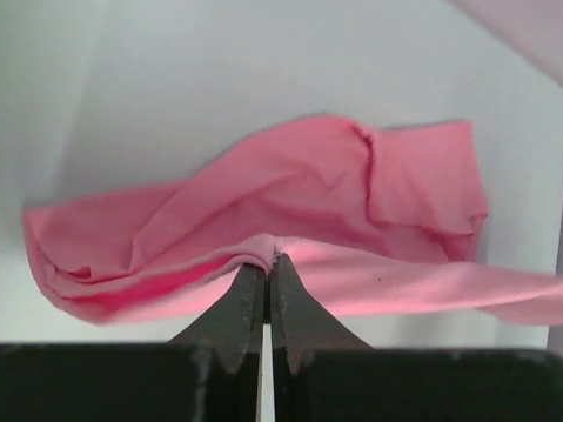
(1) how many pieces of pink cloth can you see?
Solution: just one
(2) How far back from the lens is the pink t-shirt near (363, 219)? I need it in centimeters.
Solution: 55.7
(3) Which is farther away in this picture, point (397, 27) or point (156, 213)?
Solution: point (397, 27)
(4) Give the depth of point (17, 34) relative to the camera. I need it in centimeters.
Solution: 36.4
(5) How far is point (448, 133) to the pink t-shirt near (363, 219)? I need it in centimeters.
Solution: 20.4
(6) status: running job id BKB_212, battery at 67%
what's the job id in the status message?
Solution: BKB_212
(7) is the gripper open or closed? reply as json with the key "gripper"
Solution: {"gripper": "closed"}
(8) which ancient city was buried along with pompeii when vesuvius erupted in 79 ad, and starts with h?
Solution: herculaneum
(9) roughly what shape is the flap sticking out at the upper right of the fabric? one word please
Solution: square
